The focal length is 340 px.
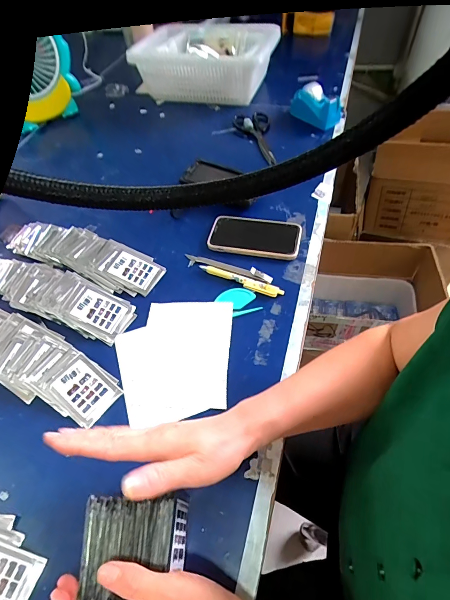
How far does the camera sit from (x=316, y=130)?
2.450 ft

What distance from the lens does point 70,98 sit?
906mm

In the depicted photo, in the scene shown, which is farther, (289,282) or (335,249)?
(335,249)

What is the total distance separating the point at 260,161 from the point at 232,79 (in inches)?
11.03

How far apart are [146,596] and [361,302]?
871mm

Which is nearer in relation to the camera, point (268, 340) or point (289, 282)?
point (268, 340)

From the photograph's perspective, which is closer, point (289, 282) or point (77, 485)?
point (77, 485)

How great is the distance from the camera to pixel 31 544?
347mm

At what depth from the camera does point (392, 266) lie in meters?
0.85

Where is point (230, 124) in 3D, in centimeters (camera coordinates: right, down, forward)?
(1.2, -42.2, 80.5)

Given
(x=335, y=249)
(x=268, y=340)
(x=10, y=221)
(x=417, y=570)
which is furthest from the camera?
(x=335, y=249)

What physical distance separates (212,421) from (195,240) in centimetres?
34.7

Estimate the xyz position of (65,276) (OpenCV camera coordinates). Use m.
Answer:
(-0.253, -0.038, 0.531)

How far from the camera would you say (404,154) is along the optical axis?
2.475 ft

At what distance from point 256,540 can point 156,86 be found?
3.329ft

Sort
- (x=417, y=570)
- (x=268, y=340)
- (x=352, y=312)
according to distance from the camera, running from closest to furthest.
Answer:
(x=417, y=570), (x=268, y=340), (x=352, y=312)

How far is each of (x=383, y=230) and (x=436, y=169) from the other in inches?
8.33

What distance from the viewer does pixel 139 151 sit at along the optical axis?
77.6cm

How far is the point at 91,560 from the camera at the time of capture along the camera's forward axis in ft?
0.95

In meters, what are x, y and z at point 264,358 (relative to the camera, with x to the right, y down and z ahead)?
(0.053, 0.078, 0.449)

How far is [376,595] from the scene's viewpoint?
0.933ft

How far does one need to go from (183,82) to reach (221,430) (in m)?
0.90

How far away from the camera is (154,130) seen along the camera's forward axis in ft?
2.86
